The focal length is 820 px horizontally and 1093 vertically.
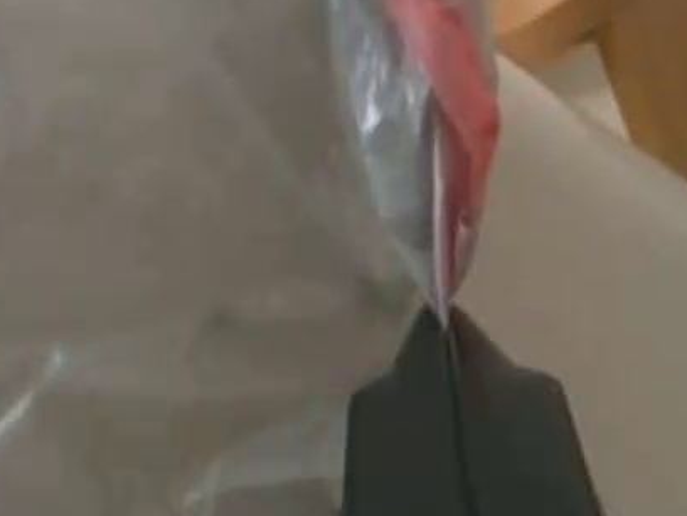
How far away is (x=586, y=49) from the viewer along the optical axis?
0.311 m

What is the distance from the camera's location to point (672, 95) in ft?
1.045

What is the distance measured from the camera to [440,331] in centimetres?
14.0

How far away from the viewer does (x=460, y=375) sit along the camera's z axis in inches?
5.10
